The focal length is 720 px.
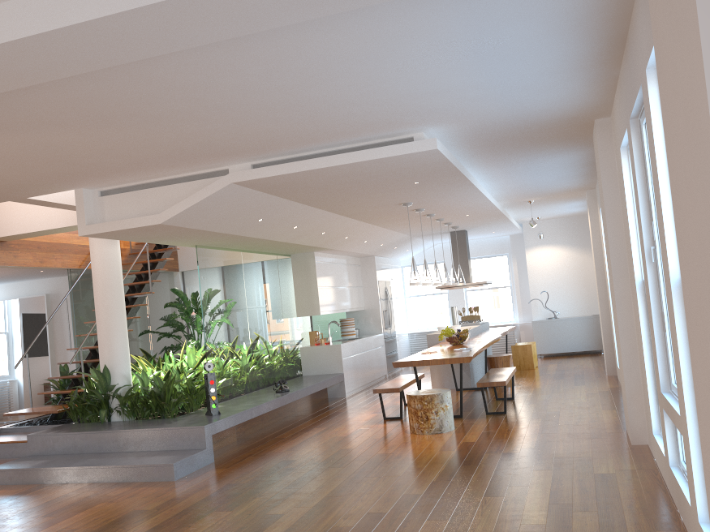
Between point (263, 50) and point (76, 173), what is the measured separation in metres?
3.02

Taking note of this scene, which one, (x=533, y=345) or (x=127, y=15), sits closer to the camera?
(x=127, y=15)

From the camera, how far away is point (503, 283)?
15.4 m

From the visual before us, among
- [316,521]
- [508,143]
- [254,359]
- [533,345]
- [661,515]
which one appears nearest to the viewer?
[661,515]

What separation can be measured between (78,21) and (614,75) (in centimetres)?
342

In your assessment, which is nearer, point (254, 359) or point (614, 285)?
point (614, 285)

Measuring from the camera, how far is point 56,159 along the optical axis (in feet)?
18.0

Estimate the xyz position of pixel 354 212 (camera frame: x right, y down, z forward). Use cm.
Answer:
(-1, -67, 894)

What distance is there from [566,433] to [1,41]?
5.57 meters

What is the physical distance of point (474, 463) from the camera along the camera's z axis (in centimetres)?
580

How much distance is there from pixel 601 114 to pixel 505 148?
114 cm

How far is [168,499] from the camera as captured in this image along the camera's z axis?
5544 mm

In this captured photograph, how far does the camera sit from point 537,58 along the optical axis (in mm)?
4311

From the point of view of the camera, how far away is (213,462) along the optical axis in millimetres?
6847

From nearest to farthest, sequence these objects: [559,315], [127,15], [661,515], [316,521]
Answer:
1. [127,15]
2. [661,515]
3. [316,521]
4. [559,315]

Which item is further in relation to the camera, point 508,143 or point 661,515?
point 508,143

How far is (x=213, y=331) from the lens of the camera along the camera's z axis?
8571 millimetres

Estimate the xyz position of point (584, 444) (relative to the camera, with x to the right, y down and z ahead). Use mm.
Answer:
(1950, 1514, 6126)

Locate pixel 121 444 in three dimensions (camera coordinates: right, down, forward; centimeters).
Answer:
(-232, 178, 705)

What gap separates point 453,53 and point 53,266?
7.11 meters

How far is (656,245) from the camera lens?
436 cm

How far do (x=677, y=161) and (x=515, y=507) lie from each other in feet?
10.2

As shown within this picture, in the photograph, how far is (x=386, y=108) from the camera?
5034 mm
